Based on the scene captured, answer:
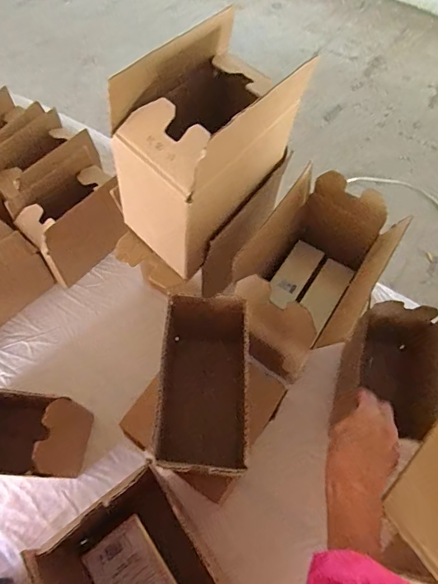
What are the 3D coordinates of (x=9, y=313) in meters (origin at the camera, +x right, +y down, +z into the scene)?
(-0.366, 0.037, 0.700)

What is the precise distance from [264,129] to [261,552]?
1.932 feet

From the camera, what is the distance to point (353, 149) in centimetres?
196.7

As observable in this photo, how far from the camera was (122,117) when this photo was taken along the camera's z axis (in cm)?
46.0

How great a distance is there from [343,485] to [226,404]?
20.0cm

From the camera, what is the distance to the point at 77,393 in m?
0.64

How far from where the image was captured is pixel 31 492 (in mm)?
578

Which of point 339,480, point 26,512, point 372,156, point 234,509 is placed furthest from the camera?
point 372,156

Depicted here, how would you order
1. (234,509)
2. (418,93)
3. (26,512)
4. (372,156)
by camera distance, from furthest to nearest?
(418,93) > (372,156) > (234,509) > (26,512)

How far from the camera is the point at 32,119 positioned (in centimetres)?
72.7

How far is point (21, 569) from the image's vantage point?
534 mm

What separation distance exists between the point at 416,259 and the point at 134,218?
139.7cm

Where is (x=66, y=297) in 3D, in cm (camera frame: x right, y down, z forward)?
(-27.8, 1.1, 73.1)

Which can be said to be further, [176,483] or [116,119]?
[176,483]

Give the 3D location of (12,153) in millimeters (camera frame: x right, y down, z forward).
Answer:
(-363, -243, 703)

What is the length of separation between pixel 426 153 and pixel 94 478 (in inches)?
83.09

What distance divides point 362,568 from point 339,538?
3.5 centimetres

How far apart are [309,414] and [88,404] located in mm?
360

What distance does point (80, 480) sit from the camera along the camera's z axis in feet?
1.93

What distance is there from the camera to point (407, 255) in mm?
1637

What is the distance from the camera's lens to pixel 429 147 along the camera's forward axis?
2.03 meters

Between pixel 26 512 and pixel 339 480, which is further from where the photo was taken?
pixel 26 512

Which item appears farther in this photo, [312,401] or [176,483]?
[312,401]
